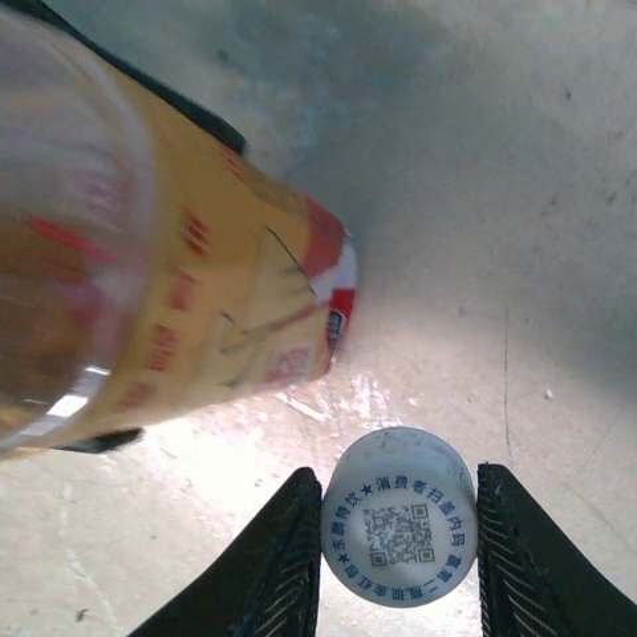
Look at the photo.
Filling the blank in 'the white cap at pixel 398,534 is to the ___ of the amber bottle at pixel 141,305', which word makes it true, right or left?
right
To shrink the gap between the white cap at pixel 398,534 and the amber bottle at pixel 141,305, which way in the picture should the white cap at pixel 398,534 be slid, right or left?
left
